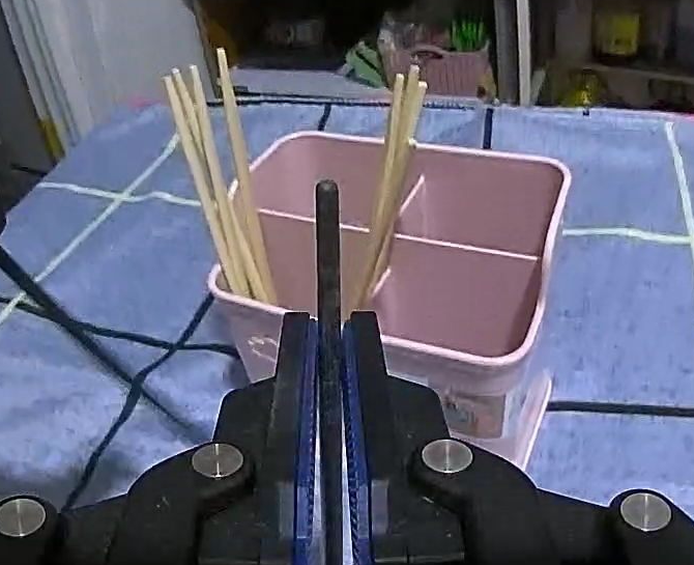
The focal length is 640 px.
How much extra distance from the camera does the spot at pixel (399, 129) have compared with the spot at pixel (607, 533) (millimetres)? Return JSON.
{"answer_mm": 160}
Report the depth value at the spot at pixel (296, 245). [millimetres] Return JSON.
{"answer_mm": 304}
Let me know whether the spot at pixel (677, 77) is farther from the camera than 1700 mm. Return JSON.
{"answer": false}
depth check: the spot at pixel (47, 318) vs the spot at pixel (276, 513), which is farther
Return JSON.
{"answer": "spot at pixel (47, 318)"}
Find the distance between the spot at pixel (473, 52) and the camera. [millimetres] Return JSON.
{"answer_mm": 1161}
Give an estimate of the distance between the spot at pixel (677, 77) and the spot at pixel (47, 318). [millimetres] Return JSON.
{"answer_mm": 1355}
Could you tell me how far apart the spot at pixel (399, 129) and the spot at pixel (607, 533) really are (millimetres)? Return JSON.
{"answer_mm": 184}
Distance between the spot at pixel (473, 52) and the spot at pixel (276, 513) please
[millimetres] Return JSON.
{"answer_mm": 1209}
